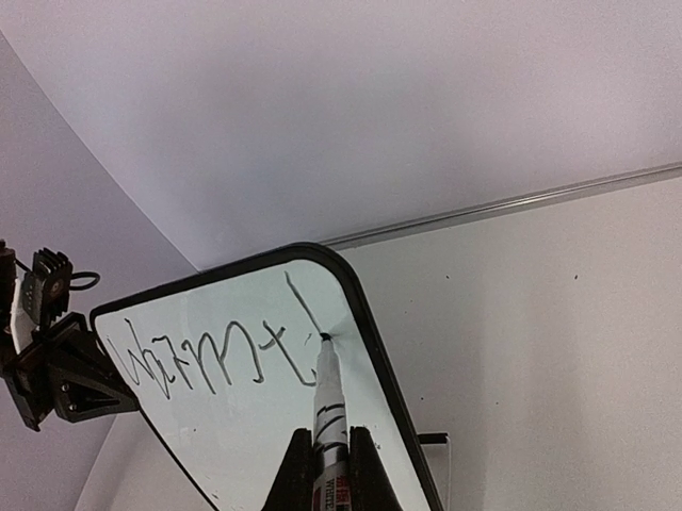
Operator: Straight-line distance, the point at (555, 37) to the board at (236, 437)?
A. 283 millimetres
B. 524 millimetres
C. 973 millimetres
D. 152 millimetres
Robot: B
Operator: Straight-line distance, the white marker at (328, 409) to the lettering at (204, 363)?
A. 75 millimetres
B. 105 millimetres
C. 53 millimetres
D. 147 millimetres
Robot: B
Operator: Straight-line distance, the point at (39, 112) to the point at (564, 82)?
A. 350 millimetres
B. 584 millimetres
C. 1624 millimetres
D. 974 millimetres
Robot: D
